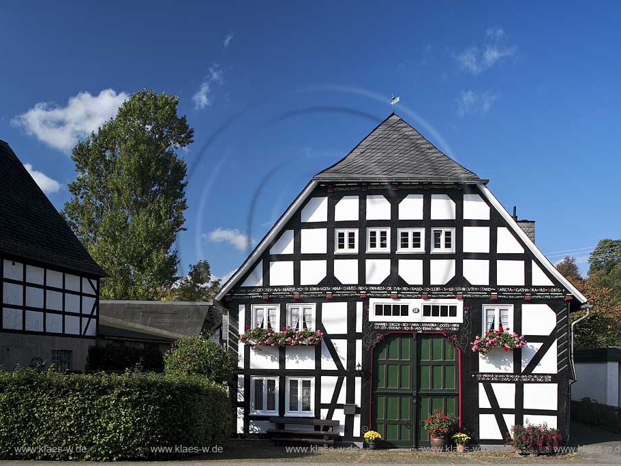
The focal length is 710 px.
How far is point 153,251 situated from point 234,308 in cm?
2160

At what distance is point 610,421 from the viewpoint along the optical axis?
24484 millimetres

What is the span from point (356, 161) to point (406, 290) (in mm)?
4345

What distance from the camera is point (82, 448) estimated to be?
15.9 m

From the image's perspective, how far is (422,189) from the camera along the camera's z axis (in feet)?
69.3

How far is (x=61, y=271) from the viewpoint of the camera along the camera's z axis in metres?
25.7

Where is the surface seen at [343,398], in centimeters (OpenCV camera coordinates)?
(98, 482, 2061)

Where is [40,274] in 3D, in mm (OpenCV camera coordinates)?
(-9270, 1429, 24454)

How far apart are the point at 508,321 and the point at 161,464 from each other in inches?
414

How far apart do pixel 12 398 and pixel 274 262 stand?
831cm

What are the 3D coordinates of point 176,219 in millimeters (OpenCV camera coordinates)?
(-8241, -837, 43547)

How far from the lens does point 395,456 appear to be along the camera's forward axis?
18678mm

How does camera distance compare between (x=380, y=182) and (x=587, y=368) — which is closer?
(x=380, y=182)

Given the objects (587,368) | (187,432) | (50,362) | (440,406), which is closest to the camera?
(187,432)

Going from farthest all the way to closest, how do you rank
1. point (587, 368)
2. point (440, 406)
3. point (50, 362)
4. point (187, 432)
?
point (587, 368) > point (50, 362) > point (440, 406) > point (187, 432)

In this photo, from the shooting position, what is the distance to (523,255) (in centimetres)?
2049

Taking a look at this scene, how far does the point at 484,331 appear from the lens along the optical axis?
66.4 ft

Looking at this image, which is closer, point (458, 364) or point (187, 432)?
point (187, 432)

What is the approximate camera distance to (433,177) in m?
20.8

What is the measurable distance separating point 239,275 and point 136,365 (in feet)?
15.5

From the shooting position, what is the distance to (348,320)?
20.8 m

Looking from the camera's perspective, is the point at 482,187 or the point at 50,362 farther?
the point at 50,362

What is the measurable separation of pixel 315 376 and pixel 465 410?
440cm
